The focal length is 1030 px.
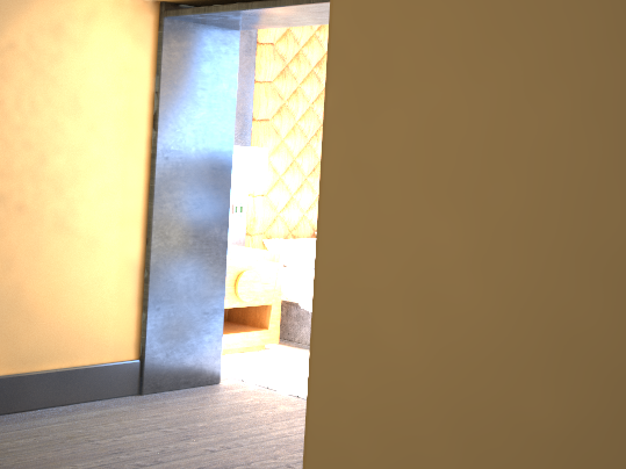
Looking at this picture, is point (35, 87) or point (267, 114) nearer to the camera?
point (35, 87)

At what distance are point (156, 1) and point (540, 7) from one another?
5160mm

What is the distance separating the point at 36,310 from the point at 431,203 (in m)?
4.77

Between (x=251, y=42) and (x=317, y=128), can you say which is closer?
(x=251, y=42)

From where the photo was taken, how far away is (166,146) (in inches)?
225

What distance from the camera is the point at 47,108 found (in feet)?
17.0

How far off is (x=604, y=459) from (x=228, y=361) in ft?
20.5

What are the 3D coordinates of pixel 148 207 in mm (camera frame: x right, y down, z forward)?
(-922, -153, 5717)

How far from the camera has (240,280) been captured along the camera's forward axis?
6953mm

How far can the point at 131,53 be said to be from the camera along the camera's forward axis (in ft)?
18.1

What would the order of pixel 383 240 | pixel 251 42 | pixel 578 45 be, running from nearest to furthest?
pixel 578 45 → pixel 383 240 → pixel 251 42

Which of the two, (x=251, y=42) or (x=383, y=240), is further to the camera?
(x=251, y=42)

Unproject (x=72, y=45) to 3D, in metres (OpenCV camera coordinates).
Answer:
(-1.25, -0.98, 5.25)

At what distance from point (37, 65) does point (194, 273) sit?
60.8 inches

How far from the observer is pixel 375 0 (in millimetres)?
780

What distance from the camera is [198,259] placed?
235 inches

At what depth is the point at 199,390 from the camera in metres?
5.99

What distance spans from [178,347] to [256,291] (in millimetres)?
1232

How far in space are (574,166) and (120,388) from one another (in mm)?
5230

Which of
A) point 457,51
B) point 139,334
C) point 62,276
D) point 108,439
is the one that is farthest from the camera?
point 139,334

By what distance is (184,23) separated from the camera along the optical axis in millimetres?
5720

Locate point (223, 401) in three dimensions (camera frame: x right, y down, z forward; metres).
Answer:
(-0.50, 0.93, 5.78)

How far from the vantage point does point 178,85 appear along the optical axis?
5.74m
